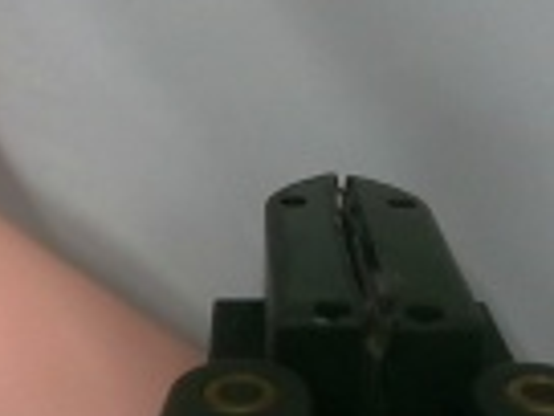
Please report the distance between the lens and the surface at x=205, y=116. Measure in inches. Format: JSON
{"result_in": 5.0}
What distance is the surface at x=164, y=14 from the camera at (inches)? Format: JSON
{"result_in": 5.1}
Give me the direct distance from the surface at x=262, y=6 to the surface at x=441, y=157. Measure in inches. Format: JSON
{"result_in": 1.4}
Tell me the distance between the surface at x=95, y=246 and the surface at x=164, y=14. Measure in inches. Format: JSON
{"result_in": 1.4}
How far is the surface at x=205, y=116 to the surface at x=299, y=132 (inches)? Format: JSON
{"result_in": 0.5}
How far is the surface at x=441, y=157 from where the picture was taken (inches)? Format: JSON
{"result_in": 5.1}
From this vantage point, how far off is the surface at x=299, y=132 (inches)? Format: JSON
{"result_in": 5.0}
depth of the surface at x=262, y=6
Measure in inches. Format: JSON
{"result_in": 5.2}
